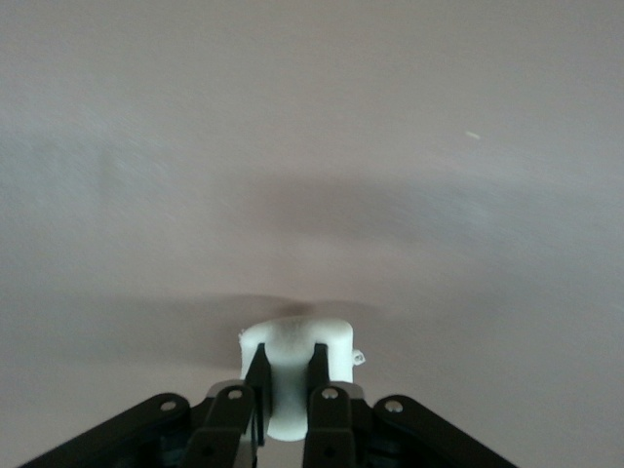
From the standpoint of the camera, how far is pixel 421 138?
0.656 feet

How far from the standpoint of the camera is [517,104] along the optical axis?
0.203 metres

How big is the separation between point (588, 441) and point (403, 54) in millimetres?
259

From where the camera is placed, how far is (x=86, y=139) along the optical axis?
0.596ft

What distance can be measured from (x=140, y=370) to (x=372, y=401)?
0.129 metres

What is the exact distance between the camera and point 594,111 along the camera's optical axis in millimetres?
209

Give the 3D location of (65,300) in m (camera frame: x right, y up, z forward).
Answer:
(-0.126, -0.032, 0.190)

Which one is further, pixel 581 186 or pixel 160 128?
pixel 581 186

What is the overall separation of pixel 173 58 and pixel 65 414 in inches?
7.52

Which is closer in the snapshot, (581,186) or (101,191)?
(101,191)

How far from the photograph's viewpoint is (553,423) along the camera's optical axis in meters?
0.231

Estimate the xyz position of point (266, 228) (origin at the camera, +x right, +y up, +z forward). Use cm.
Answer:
(-2.5, 0.5, 19.7)

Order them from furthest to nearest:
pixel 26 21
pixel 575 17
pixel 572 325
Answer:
pixel 572 325 → pixel 575 17 → pixel 26 21

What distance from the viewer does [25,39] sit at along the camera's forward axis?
0.570ft

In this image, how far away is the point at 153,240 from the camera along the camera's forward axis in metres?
0.191

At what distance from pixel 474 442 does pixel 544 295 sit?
0.512 ft

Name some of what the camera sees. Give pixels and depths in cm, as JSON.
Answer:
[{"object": "bun", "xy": [292, 342], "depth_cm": 14.9}]

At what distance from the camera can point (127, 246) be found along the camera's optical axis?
0.190 m
